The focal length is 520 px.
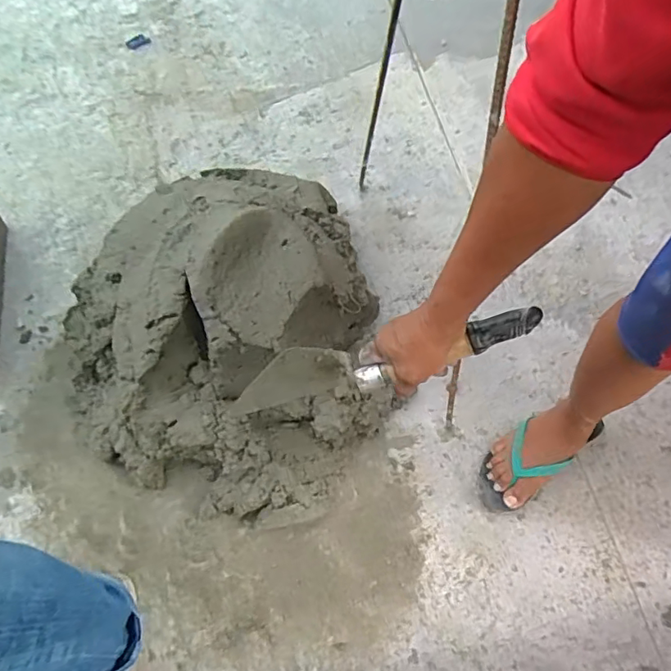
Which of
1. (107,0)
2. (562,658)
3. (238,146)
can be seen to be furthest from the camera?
(107,0)

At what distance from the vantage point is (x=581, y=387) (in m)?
0.662

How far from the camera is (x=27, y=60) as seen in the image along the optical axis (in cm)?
167.4

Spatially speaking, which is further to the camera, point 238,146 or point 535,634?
point 238,146

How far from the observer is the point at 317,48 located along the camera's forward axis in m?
1.493

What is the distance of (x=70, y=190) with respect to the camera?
1.353 metres

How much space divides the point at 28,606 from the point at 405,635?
1.715 feet

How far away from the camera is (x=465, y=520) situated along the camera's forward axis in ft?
2.784

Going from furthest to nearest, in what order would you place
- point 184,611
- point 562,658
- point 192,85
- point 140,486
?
point 192,85 → point 140,486 → point 184,611 → point 562,658

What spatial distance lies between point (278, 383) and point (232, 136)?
92.5 cm

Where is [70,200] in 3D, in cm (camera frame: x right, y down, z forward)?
(-62.6, -31.8, 132.6)

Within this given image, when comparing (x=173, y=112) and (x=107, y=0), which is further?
(x=107, y=0)

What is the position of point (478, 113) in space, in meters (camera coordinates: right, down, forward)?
(0.356, -0.544, 1.286)

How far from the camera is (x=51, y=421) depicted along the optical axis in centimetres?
103.0

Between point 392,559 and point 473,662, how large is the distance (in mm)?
192

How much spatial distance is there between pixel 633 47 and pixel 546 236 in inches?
7.22

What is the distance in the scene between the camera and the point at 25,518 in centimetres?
94.5

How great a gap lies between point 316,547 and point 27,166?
120.9 centimetres

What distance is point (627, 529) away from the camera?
2.687 feet

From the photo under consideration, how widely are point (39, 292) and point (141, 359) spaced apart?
0.487 meters

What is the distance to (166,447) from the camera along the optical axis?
902 millimetres

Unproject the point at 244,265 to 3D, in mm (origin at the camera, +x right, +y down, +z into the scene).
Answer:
(-143, -110, 864)
